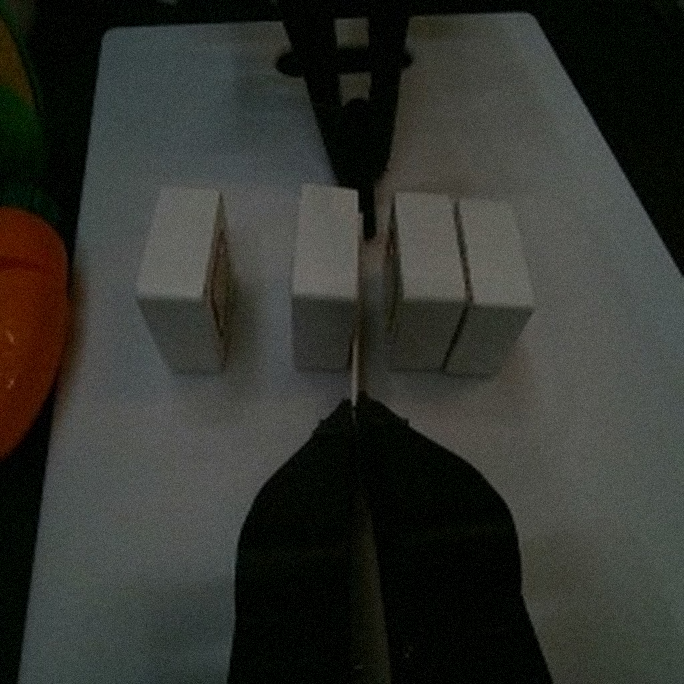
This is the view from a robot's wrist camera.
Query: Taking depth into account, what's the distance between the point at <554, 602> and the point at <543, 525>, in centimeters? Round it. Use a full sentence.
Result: The point at <543, 525> lies at a distance from the point at <554, 602> of about 2 centimetres.
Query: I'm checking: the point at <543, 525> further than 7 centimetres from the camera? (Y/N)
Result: Y
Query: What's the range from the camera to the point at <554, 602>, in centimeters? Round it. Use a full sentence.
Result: The z-distance from the camera to the point at <554, 602> is 14 centimetres.
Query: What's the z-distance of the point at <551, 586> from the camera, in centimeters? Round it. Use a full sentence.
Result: The estimated depth of the point at <551, 586> from the camera is 15 centimetres.
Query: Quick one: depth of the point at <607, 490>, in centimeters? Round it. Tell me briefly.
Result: The depth of the point at <607, 490> is 16 centimetres.
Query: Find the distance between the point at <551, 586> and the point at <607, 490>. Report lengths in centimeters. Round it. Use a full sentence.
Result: The actual distance between the point at <551, 586> and the point at <607, 490> is close to 4 centimetres.
